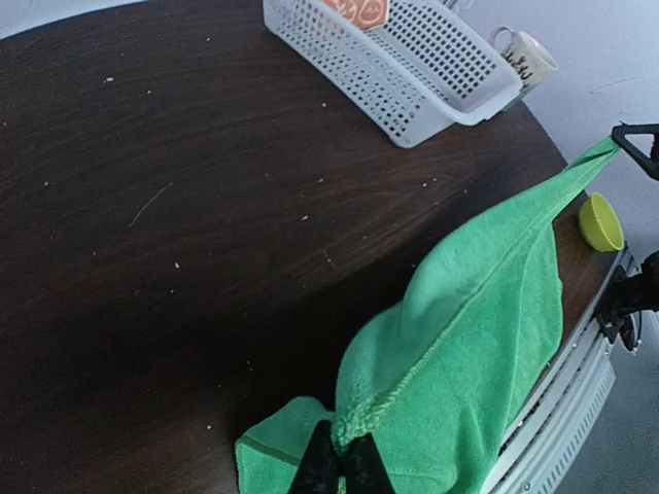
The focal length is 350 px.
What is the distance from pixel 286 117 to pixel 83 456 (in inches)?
14.41

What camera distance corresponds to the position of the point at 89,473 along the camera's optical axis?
0.554 ft

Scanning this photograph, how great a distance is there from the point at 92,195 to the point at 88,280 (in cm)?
7.7

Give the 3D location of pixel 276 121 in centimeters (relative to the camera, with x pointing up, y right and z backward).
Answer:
(14.4, -6.6, -34.5)

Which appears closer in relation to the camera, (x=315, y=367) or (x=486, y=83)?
(x=315, y=367)

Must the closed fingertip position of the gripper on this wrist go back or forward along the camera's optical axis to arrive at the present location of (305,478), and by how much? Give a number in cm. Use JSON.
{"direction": "back", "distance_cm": 2.9}

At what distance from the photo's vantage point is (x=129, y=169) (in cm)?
26.5

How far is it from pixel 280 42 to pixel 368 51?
16.5cm

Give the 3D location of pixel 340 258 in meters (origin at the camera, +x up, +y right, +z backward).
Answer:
(-0.001, 0.002, -0.311)

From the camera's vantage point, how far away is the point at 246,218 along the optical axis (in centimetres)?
29.2

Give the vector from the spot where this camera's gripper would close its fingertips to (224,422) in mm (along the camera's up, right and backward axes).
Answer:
(-67, -84, -131)

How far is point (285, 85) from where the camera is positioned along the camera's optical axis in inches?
14.64

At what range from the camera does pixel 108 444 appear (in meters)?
0.184

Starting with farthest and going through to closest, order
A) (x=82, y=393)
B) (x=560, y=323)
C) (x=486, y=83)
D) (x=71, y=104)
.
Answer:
(x=486, y=83) > (x=560, y=323) > (x=71, y=104) > (x=82, y=393)

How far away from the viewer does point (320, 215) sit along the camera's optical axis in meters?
0.321

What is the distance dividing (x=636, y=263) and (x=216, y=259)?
855 millimetres

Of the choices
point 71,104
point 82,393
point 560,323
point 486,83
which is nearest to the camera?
point 82,393

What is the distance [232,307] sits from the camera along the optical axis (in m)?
0.259

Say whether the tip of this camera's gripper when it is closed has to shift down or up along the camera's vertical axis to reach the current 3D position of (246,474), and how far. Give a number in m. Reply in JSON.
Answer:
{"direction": "down", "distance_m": 0.100}

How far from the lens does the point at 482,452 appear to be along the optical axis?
252 millimetres

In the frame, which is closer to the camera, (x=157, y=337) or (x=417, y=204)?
(x=157, y=337)

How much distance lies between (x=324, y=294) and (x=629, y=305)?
0.523 m

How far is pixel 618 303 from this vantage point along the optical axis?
17.93 inches

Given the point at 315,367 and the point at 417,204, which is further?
the point at 417,204

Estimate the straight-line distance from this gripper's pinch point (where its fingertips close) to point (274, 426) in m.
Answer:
0.155

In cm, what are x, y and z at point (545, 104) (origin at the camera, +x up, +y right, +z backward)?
(35.2, 47.7, -64.8)

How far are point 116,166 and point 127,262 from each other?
95 millimetres
